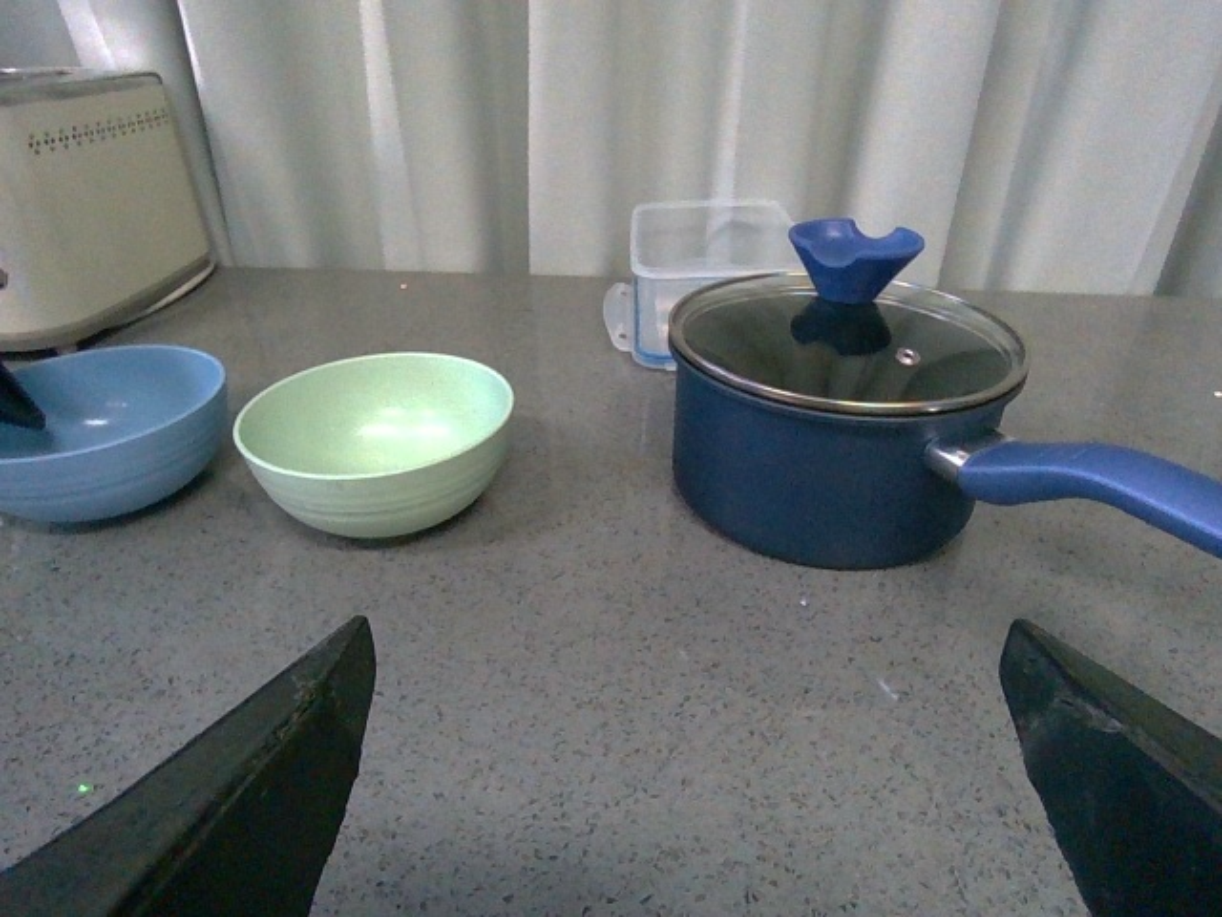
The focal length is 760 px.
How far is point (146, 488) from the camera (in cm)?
36.4
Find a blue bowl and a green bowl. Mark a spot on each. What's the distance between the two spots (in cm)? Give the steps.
Blue bowl: pixel (138, 415), depth ≈ 44.2 cm
Green bowl: pixel (371, 447), depth ≈ 42.3 cm
Offset in the image plane ≈ 14.5 cm
Depth offset = 44.2 - 42.3 = 1.9 cm
Distance = √(offset in the image plane² + depth offset²) = √(14.5² + 1.9²) = 14.6 cm
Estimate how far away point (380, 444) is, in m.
0.426
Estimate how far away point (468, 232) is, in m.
0.728
